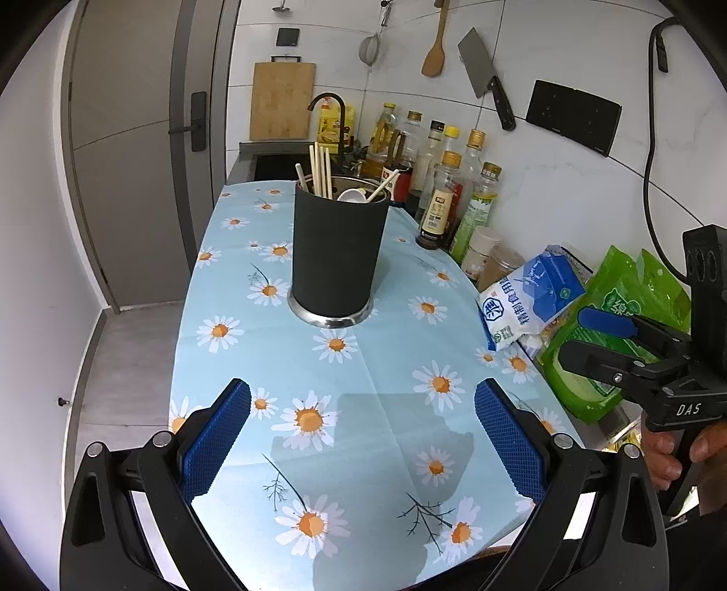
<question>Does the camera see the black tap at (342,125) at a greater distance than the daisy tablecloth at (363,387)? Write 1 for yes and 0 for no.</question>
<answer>1</answer>
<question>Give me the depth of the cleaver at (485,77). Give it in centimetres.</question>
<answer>38.8 centimetres</answer>
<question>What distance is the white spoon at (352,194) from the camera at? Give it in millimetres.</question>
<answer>305 millimetres</answer>
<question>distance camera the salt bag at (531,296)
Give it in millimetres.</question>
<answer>362 millimetres</answer>
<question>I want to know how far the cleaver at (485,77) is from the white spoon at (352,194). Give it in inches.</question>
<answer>16.8 inches</answer>
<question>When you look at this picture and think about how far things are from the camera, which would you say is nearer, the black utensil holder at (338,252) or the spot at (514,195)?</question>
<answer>The black utensil holder at (338,252)</answer>
